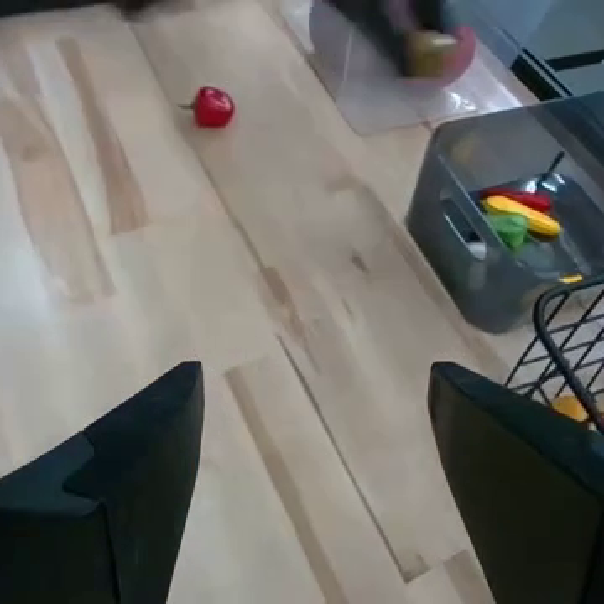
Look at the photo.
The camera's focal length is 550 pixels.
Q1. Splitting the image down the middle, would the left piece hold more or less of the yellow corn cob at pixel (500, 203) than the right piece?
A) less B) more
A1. A)

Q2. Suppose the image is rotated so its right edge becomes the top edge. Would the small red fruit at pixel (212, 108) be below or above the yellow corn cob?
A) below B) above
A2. A)

